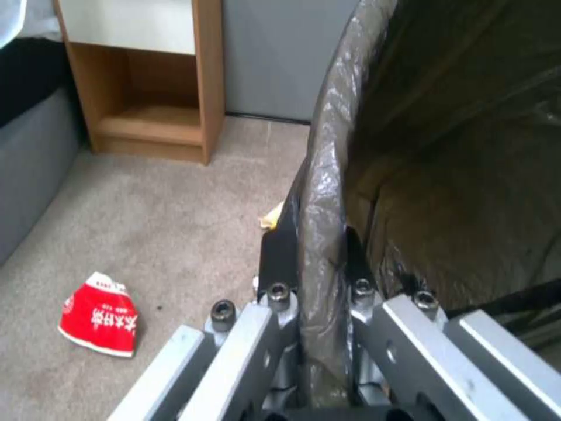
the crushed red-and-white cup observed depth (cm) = 55.3
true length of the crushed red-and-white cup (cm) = 15.2
